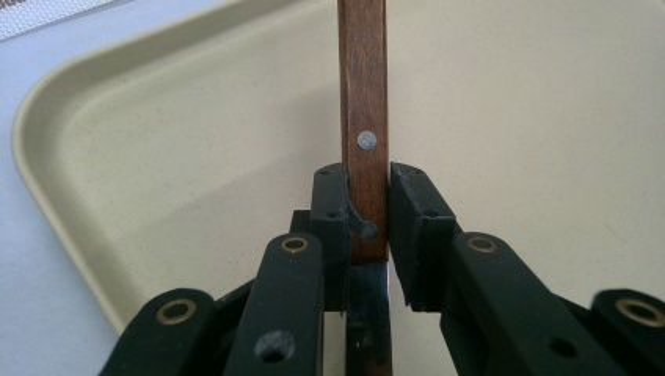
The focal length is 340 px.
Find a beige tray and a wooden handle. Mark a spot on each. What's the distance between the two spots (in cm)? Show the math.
Beige tray: at (176, 133), depth ≈ 13.2 cm
Wooden handle: at (363, 68), depth ≈ 9.5 cm
Difference in the image plane ≈ 7.0 cm
Depth difference = 13.2 − 9.5 = 3.7 cm
Distance = √(difference in the image plane² + depth difference²) = √(7.0² + 3.7²) = 7.9 cm
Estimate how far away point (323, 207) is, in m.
0.079
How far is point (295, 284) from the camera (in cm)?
6.1
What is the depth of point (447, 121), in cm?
16.4
